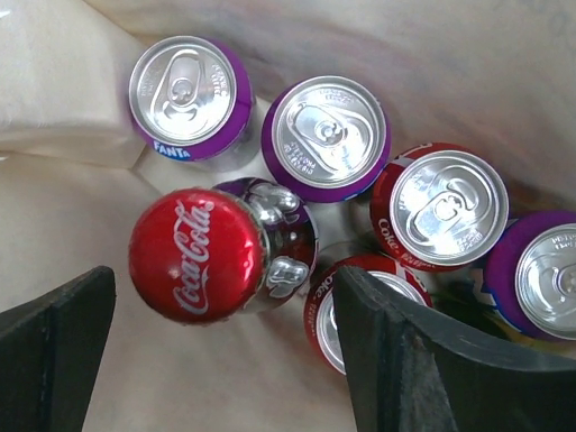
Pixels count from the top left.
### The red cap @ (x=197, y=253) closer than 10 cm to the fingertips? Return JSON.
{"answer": true}

